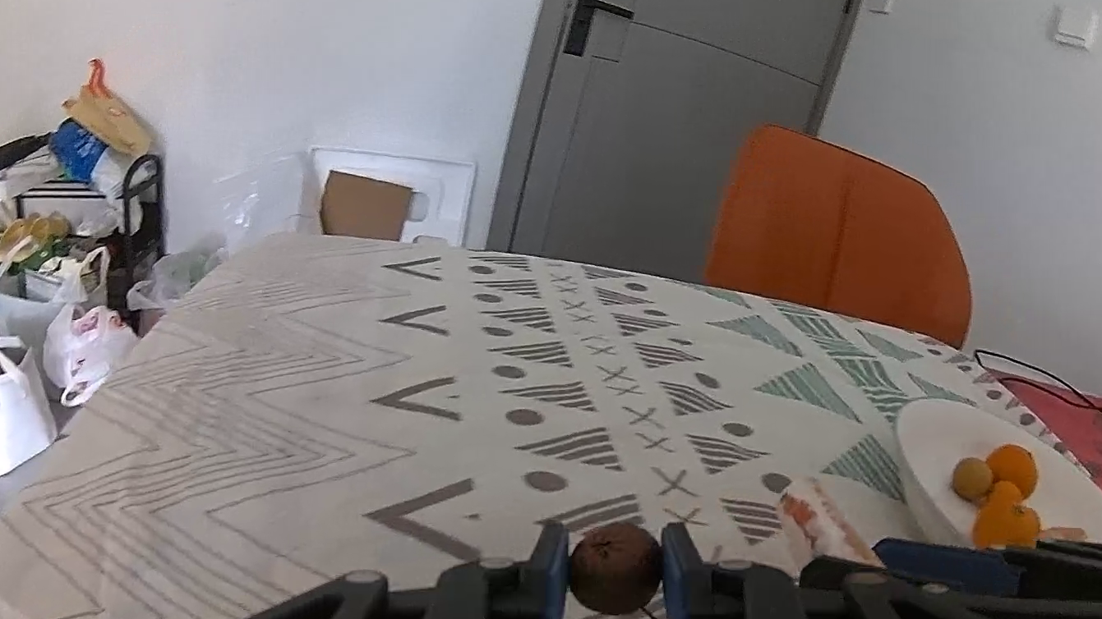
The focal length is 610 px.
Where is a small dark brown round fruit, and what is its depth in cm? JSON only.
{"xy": [615, 570], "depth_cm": 12.7}
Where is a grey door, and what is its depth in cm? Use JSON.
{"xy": [691, 51], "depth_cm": 149.2}
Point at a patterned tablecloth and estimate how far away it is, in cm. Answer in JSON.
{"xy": [297, 371], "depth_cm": 27.9}
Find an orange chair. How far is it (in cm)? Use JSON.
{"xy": [839, 240], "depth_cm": 84.7}
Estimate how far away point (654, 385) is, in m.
0.357
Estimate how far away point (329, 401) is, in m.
0.268
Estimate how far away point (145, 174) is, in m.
1.196
